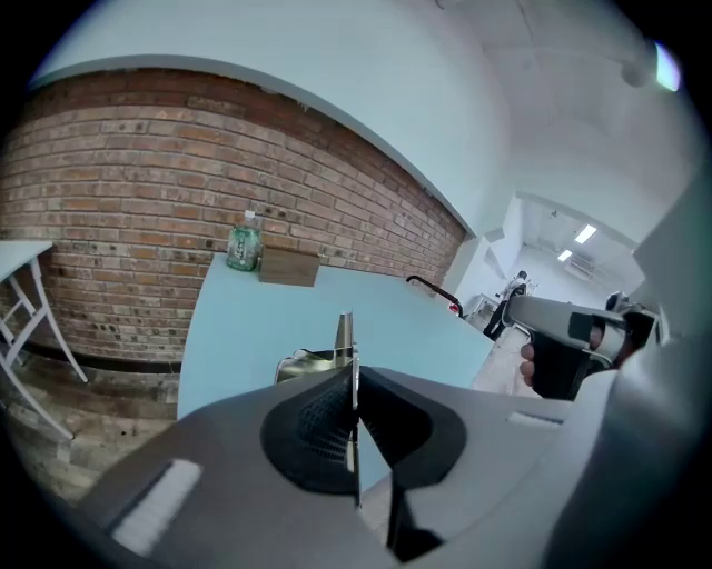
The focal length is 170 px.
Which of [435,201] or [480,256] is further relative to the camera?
[480,256]

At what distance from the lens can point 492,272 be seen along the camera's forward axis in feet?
10.635

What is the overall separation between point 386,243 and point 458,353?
76.1cm

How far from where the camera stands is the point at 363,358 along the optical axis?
1.201 feet

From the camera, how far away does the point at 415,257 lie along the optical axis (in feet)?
4.288

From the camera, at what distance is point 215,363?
0.210 meters

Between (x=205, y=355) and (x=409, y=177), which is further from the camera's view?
(x=409, y=177)

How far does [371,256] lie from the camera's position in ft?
3.387

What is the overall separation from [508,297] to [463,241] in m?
1.800

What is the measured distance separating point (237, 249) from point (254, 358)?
1.227 ft

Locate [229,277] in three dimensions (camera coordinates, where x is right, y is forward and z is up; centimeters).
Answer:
(-38.7, 44.5, 2.2)

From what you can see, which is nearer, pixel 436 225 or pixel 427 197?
pixel 427 197

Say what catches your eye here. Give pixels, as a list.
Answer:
- red brick wall (135, 168)

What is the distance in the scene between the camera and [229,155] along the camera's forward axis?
423 mm

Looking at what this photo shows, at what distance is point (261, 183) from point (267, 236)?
213 millimetres

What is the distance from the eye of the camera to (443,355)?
0.489 metres

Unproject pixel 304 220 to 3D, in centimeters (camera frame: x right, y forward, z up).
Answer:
(-23.1, 70.8, 28.7)

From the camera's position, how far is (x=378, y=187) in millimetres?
826
